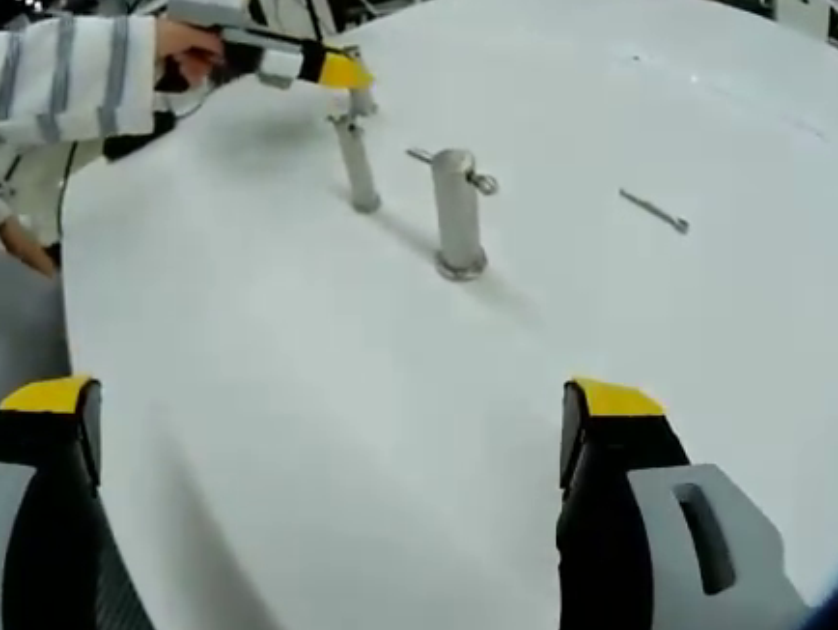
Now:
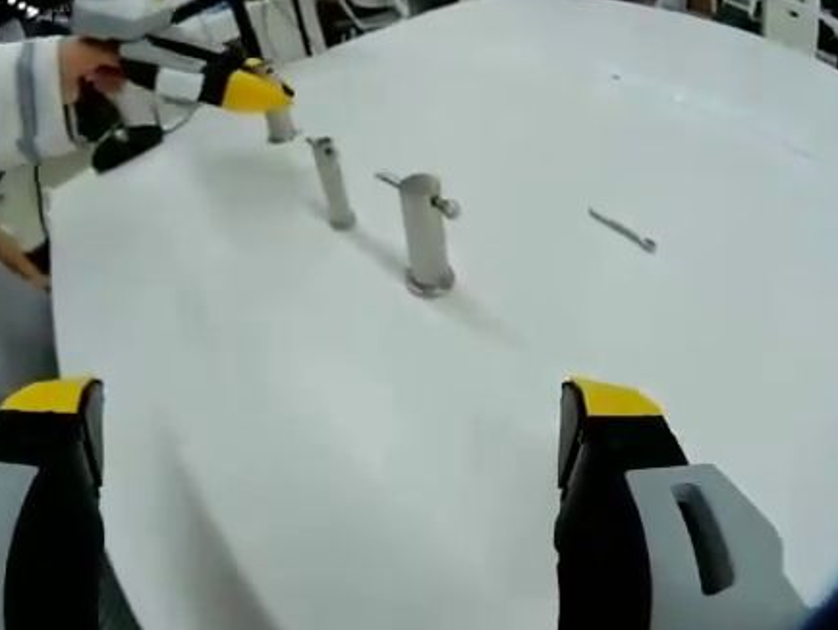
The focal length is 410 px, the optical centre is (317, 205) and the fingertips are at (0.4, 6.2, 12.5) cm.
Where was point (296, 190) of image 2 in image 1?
[318, 171]
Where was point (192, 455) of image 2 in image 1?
[193, 451]
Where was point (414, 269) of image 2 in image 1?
[445, 251]
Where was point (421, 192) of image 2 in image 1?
[453, 168]
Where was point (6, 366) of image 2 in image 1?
[15, 358]
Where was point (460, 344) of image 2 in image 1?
[493, 330]
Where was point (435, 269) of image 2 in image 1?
[467, 251]
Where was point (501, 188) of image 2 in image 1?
[529, 167]
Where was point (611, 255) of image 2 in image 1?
[642, 236]
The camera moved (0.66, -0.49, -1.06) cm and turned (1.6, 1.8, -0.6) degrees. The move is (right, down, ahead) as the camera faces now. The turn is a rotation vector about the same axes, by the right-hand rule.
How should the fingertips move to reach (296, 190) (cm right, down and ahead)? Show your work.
In image 1: (318, 171)
Lens distortion: small
Corrected for the turn = (318, 171) rotated by (-1.6, -1.8, 0.6) degrees = (305, 182)
Disparity in x = 305 - 296 = 9 px, too small to triangulate
Depth ≈ 32.8 cm
Right of the camera = (x - centre x) × depth / focal length = (296 - 317) × 32.8 / 410 = -1.7 cm
Down from the camera = (y - centre y) × depth / focal length = (190 - 205) × 32.8 / 410 = -1.2 cm
From the fingertips = (right, down, depth) - fingertips = (-1.7, -1.2, 32.8) - (0.4, 6.2, 12.5) = (-2.1, -7.4, 20.3) cm
If I closed now, would that point be between the fingertips? no
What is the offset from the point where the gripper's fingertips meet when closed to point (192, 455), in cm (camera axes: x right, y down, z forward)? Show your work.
In image 1: (193, 451)
Lens distortion: too large to triangulate
Depth ≈ 16.0 cm
Right of the camera ≈ -5.9 cm
Down from the camera ≈ 11.7 cm
From the fingertips = (right, down, depth) - fingertips = (-5.9, 11.7, 16.0) - (0.4, 6.2, 12.5) = (-6.3, 5.5, 3.5) cm
If I closed now, would that point be between the fingertips? no
